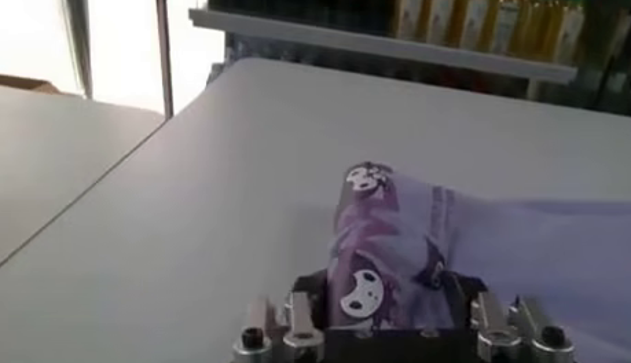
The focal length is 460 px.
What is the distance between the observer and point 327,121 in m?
0.424

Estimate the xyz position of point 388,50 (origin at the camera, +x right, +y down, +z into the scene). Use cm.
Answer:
(16.8, -29.9, 102.3)

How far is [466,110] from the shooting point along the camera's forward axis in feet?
1.564

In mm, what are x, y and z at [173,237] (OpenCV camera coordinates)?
(-82, 33, 276)

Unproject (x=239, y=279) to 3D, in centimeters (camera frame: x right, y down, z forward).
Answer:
(-4.0, 5.3, 25.0)

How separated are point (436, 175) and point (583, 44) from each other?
842 millimetres

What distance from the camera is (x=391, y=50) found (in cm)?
102.1

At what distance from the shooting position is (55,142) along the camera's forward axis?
0.330 metres

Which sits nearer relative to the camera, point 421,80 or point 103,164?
point 103,164

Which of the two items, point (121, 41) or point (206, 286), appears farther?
point (121, 41)

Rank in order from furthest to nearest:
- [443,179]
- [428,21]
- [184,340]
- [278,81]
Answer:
[428,21]
[278,81]
[443,179]
[184,340]

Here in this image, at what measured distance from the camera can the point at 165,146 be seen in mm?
359

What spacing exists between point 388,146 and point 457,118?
10.7 centimetres

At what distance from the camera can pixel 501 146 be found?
0.414 meters

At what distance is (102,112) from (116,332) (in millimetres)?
213

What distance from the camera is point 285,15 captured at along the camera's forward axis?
1037 millimetres

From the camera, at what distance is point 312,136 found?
396 millimetres

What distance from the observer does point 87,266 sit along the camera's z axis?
0.820 ft

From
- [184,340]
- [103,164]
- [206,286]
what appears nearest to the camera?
[184,340]

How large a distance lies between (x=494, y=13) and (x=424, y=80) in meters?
0.306

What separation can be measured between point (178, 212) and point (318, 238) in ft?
0.294

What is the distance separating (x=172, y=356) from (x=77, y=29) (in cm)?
190.6

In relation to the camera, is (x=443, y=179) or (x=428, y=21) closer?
(x=443, y=179)
